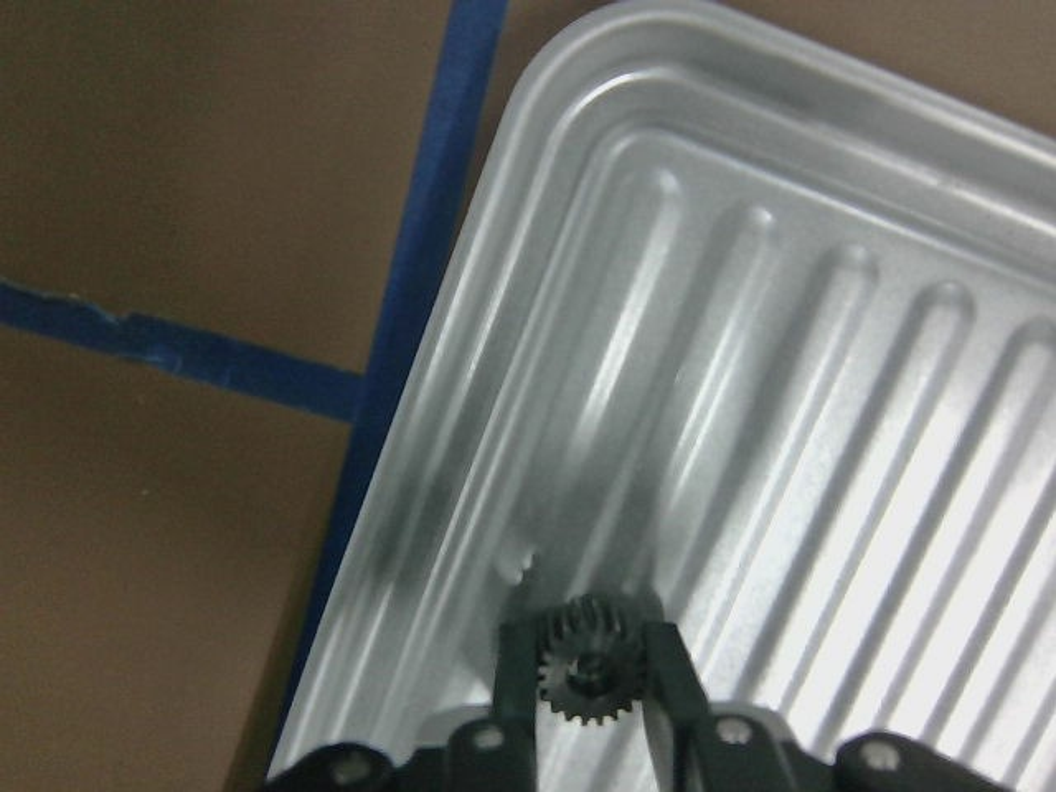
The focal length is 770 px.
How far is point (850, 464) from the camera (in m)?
0.151
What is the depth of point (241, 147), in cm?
14.3
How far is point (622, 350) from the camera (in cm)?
14.8
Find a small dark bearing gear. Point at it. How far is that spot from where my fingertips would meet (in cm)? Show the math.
Where the fingertips would meet: at (587, 674), depth ~ 16.0 cm
Small dark bearing gear: at (591, 659), depth ~ 14.7 cm
Forward = object depth - fingertip depth = 14.7 - 16.0 = -1.3 cm
Right of the fingertips ~ 0.0 cm
Down from the fingertips ~ -0.8 cm
Distance = sqrt(forward**2 + right**2 + down**2) = sqrt((-1.3)**2 + 0.0**2 + (-0.8)**2) = 1.5 cm
